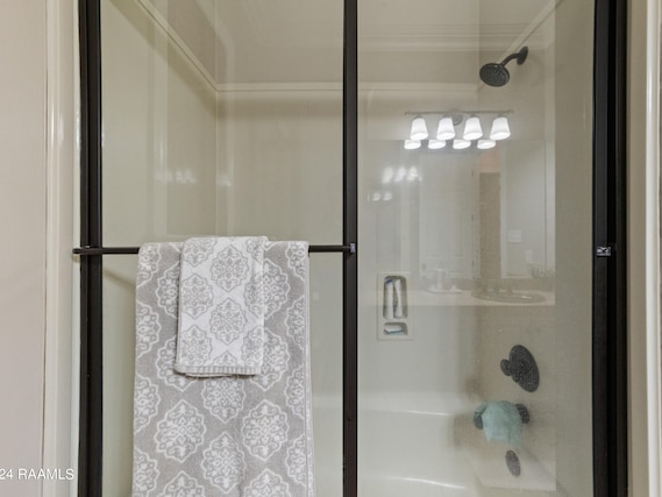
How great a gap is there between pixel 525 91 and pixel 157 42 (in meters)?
1.27

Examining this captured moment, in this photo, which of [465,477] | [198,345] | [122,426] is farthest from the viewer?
[465,477]

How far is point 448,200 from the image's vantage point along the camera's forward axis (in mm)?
1236

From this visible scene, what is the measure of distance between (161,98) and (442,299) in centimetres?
129

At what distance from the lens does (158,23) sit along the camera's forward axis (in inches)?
42.3

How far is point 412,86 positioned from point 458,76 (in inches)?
7.2

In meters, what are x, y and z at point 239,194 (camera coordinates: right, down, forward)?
(-0.39, -0.23, 1.35)

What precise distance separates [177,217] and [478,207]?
111 cm

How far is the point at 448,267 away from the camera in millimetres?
1216

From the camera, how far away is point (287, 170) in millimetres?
1345

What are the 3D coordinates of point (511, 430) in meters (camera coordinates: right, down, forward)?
(0.64, 0.64, 1.07)

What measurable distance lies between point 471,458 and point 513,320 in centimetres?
56

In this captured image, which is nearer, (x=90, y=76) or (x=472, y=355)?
(x=90, y=76)

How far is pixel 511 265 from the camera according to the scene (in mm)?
1067

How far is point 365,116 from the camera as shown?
1312 millimetres

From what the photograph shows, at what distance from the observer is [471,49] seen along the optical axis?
1.24 m

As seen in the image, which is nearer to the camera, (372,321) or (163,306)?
(163,306)

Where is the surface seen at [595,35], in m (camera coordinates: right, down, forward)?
(0.68, -0.55, 0.77)

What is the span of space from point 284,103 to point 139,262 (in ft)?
2.99

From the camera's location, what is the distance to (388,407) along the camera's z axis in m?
1.30

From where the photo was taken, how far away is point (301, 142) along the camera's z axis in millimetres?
1333

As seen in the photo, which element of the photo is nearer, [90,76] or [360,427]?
[90,76]

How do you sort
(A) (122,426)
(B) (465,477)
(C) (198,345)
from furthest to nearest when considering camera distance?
(B) (465,477) > (A) (122,426) > (C) (198,345)
